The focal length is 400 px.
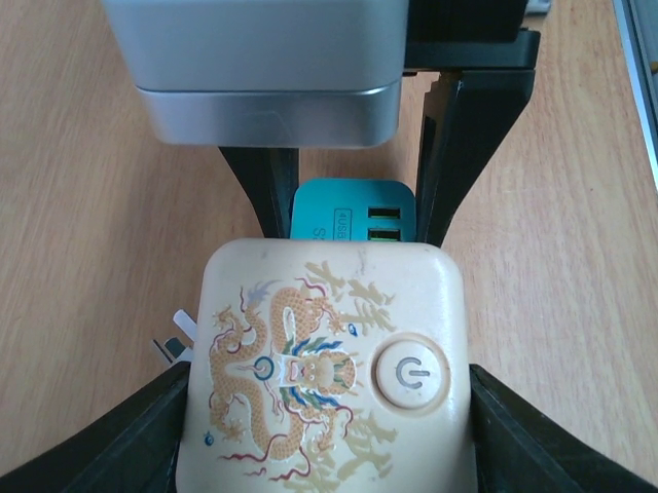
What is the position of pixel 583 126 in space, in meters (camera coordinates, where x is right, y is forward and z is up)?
(0.137, 0.212, 0.062)

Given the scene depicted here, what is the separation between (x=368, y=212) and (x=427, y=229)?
24 mm

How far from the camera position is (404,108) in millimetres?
221

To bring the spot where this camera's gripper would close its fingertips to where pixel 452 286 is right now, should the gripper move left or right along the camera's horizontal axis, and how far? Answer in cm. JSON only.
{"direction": "right", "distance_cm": 2.6}

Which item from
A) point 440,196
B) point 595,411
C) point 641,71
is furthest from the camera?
point 641,71

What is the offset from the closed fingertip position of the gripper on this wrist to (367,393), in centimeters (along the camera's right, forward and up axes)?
(0.7, -1.9, 0.5)

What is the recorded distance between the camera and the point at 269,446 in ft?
0.242

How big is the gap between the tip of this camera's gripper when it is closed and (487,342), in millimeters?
109

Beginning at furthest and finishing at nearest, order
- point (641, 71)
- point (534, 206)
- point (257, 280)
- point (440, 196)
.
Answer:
point (641, 71), point (534, 206), point (440, 196), point (257, 280)

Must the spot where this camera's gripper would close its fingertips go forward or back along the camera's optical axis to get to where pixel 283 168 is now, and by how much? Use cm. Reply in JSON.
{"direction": "forward", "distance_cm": 4.6}

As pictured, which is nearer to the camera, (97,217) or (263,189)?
(263,189)

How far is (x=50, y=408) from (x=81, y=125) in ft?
0.491

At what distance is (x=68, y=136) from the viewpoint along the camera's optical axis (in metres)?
0.225

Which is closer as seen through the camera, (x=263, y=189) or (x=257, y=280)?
(x=257, y=280)

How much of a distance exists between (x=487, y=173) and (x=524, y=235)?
0.037 m

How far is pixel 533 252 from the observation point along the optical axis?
191mm

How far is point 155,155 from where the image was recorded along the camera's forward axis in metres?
0.218

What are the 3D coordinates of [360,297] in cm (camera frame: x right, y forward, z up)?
(0.7, 8.2, -1.1)

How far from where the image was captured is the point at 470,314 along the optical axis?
18.2 centimetres

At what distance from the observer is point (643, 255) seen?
188 millimetres

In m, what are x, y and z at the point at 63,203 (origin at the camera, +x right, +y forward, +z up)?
(-0.139, 0.211, 0.021)

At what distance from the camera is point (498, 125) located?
103mm

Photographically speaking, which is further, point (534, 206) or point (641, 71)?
point (641, 71)

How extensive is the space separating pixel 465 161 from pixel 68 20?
27.6cm

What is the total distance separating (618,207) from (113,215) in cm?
25.4

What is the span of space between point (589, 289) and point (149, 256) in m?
0.210

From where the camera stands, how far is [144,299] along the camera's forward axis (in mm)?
191
